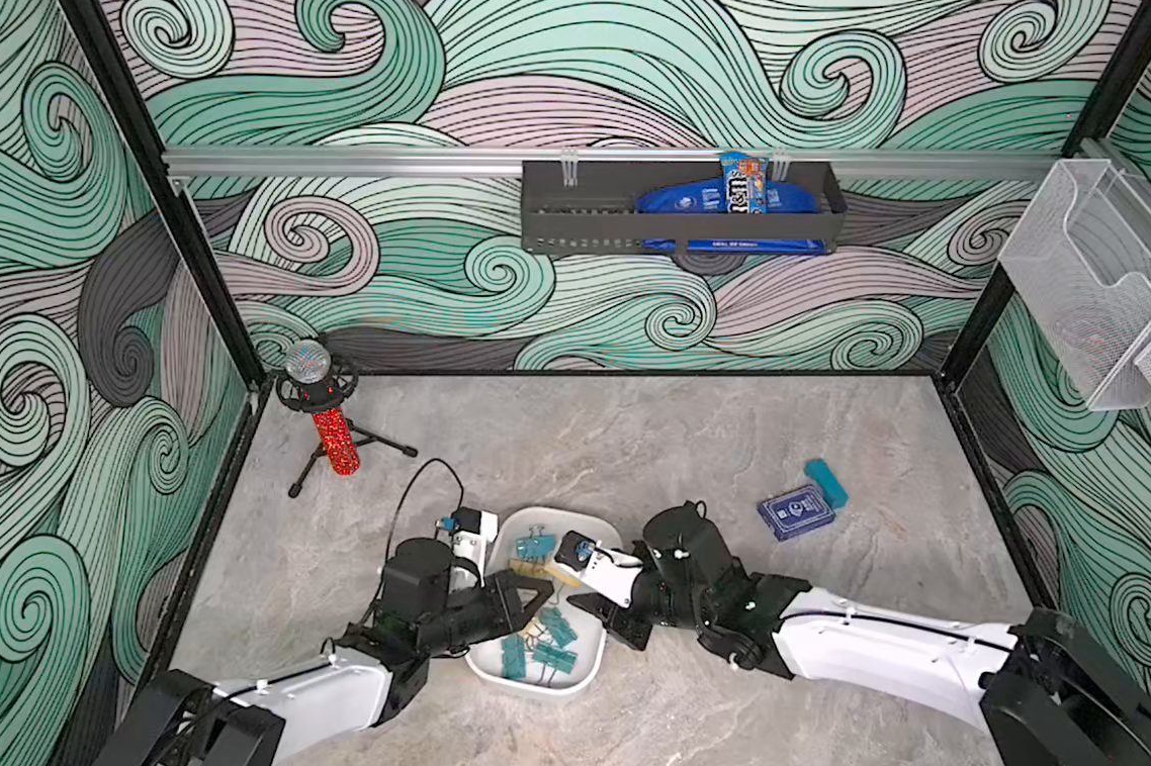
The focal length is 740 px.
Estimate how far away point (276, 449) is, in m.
1.136
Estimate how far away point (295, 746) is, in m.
0.533
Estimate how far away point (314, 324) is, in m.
1.209
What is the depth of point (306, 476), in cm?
107.4
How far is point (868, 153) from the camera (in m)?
0.977
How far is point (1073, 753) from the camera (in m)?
0.440
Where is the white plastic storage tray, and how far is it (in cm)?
(562, 648), 92.0 cm
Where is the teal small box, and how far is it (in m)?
(833, 491), 1.068 m
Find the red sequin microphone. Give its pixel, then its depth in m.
(315, 382), 0.877 m
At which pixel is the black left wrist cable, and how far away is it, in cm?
(391, 538), 69.3 cm
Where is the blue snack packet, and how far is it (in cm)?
(744, 175), 92.1 cm
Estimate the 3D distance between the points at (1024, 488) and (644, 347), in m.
0.612
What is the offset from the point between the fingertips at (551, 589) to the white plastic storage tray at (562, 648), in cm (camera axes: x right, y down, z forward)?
1.3, 8.4, 5.2
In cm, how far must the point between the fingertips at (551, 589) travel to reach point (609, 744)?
18.9
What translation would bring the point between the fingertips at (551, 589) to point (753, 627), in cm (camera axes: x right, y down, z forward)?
17.7, -2.0, -24.2
